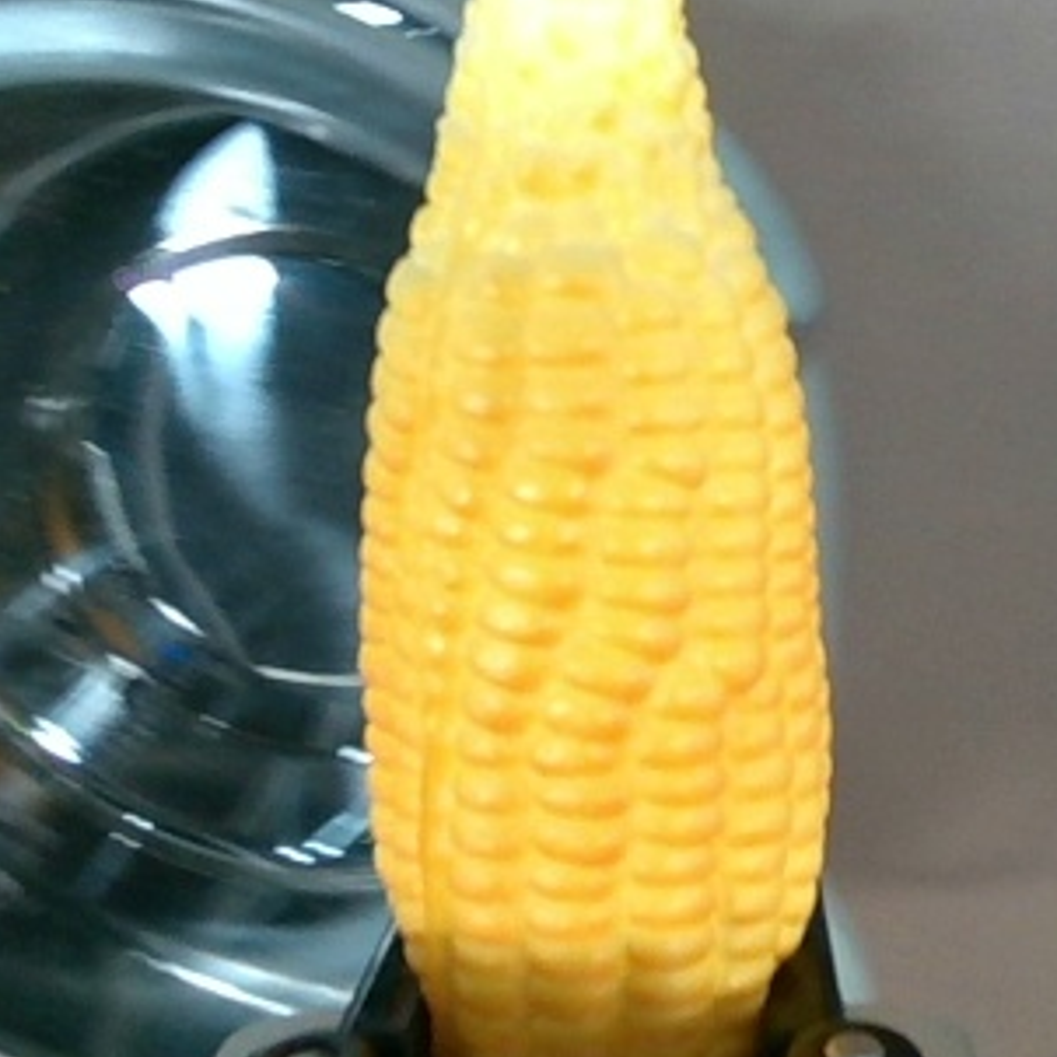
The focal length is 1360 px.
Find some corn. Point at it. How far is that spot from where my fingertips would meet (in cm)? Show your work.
Where the fingertips would meet: pixel (615, 939), depth: about 16.4 cm
Corn: pixel (593, 589), depth: about 11.5 cm
Ahead = object depth - fingertip depth = 11.5 - 16.4 = -4.9 cm
Right of the fingertips: about 0.1 cm
Down from the fingertips: about -4.8 cm
Distance = sqrt(ahead^2 + right^2 + down^2) = sqrt((-4.9)^2 + 0.1^2 + (-4.8)^2) = 6.9 cm
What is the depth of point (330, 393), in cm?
32.0
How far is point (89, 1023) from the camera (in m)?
0.258
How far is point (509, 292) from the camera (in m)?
0.113
